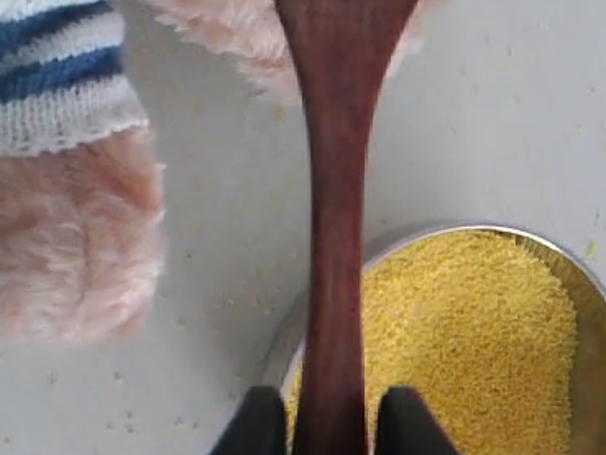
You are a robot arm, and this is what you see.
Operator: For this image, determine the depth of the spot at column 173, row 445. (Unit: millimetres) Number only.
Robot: 295
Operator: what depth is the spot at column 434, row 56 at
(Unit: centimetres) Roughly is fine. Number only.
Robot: 32
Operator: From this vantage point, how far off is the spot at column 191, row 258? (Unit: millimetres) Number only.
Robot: 291
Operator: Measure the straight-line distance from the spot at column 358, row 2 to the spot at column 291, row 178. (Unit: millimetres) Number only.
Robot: 195
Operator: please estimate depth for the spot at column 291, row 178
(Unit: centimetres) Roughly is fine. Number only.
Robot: 30
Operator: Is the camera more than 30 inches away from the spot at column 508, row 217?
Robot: No
